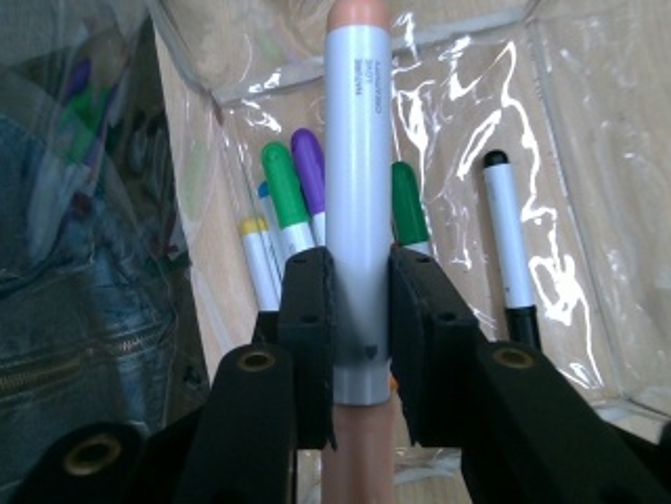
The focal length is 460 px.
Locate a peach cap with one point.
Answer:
(357, 13)

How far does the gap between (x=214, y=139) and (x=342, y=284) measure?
0.633 feet

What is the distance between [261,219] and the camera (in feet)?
0.857

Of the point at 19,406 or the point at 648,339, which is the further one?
the point at 648,339

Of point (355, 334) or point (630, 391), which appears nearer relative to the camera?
point (355, 334)

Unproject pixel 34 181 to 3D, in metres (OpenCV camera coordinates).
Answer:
(-0.191, -0.045, 0.281)

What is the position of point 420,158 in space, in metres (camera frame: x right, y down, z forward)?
(0.050, -0.055, 0.272)

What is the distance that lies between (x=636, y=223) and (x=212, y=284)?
0.832ft

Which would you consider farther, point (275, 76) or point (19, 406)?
point (275, 76)

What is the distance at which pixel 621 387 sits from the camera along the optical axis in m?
0.272

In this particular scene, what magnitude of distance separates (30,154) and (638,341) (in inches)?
15.51

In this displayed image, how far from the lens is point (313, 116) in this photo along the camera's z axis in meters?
0.270

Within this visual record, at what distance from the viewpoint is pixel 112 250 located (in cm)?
28.7

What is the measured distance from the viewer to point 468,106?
0.897 feet

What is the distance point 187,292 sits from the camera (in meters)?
0.271

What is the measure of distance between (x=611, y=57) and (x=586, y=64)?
0.051 feet

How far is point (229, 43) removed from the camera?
10.57 inches

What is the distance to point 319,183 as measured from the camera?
25.3cm
